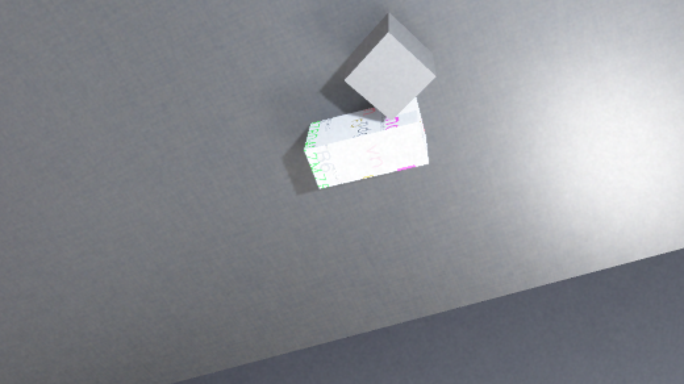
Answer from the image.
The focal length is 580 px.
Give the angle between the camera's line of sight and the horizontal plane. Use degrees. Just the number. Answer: 57
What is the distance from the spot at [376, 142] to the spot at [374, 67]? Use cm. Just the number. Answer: 5.4
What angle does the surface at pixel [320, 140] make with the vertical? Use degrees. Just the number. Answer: 1
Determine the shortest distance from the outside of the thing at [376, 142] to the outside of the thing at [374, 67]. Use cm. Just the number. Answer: 0.6
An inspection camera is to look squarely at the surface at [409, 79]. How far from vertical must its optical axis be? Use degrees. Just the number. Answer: 0
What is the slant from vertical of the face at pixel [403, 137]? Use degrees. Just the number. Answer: 90
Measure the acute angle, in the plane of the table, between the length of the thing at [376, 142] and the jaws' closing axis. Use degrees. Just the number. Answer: 17
